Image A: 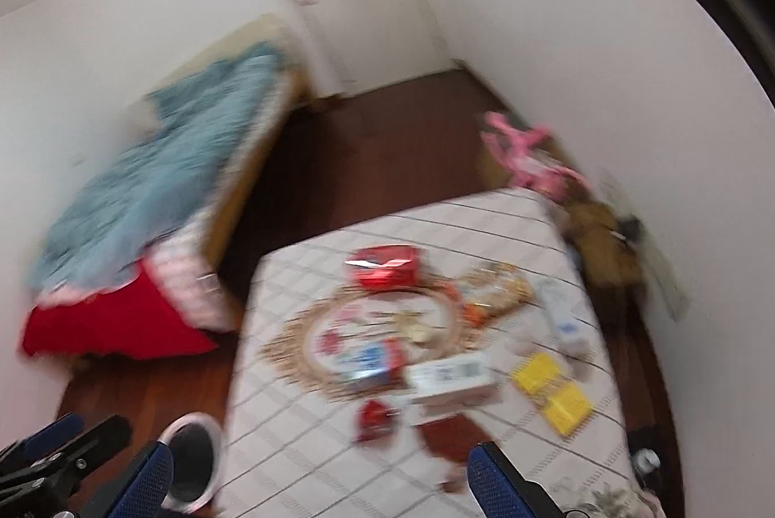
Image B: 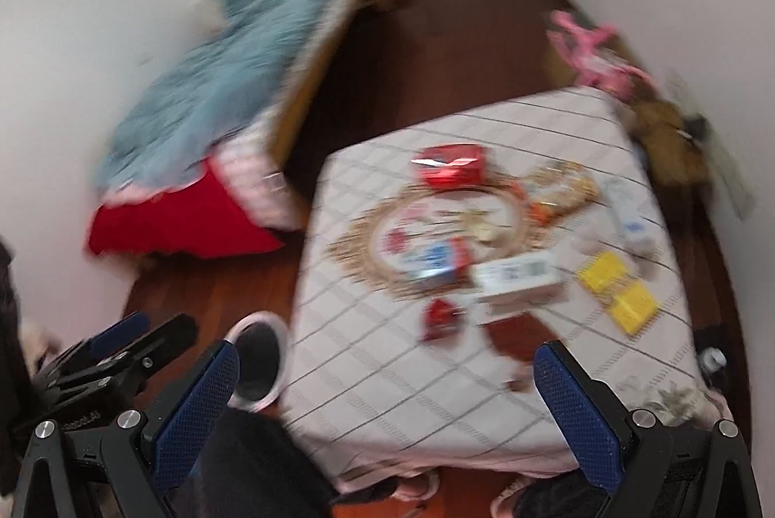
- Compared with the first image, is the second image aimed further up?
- no
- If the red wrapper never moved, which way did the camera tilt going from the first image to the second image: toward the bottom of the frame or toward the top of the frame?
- toward the bottom of the frame
